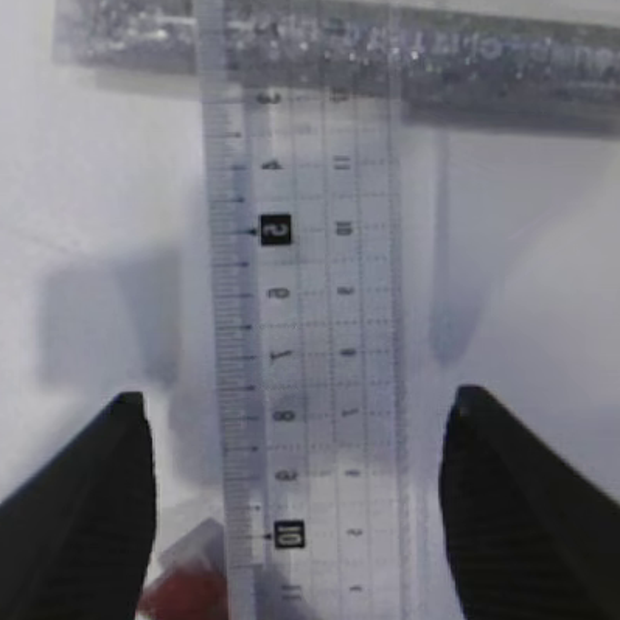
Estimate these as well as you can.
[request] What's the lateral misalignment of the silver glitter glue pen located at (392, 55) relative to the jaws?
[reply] 0.015 m to the right
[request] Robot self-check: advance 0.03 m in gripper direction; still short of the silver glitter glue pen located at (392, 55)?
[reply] No
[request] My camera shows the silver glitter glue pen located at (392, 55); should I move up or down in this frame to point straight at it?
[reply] Up
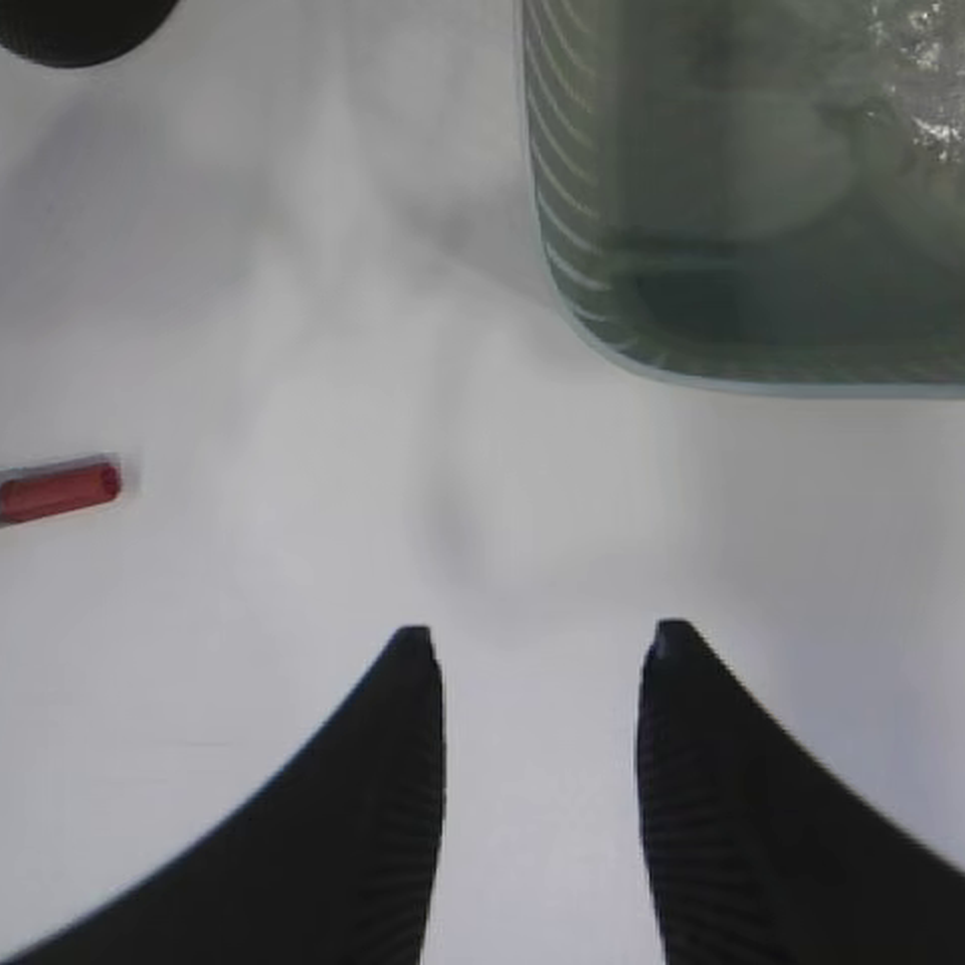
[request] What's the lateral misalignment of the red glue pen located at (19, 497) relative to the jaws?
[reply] 0.155 m to the left
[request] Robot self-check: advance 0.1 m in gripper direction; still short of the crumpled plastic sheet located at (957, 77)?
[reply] Yes
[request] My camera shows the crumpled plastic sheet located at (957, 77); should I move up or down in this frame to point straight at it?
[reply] Up
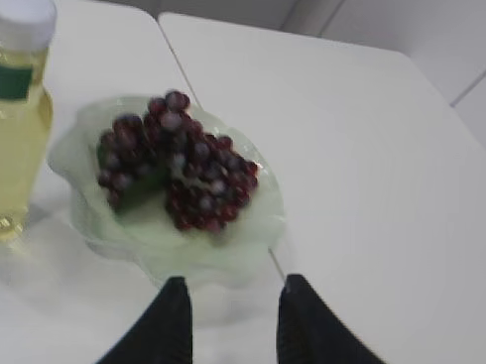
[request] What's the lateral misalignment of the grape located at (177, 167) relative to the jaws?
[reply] 0.047 m to the left
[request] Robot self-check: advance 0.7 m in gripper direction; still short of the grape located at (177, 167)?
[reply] No
